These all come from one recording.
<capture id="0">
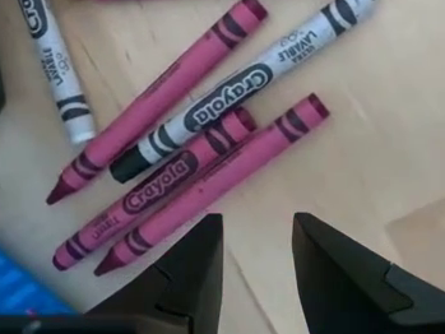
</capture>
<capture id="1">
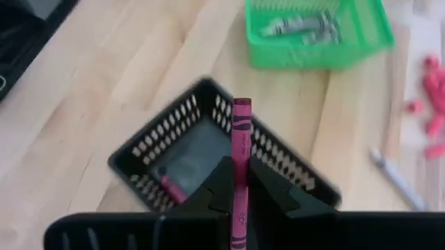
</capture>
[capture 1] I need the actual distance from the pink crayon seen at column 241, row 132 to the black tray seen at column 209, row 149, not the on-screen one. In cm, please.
13.9cm

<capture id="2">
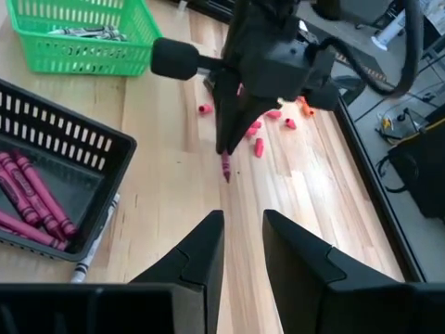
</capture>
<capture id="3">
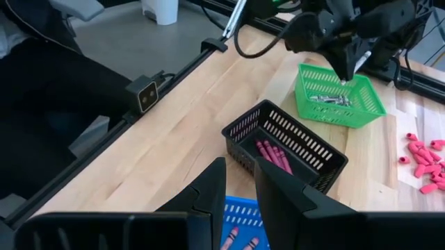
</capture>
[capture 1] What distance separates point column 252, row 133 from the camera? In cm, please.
20.7cm

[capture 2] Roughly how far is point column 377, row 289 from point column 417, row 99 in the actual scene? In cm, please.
418.2cm

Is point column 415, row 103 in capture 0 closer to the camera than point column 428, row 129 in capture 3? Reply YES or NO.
YES

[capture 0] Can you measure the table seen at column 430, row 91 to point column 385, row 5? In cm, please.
2.6cm

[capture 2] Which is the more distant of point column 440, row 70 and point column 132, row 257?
point column 440, row 70

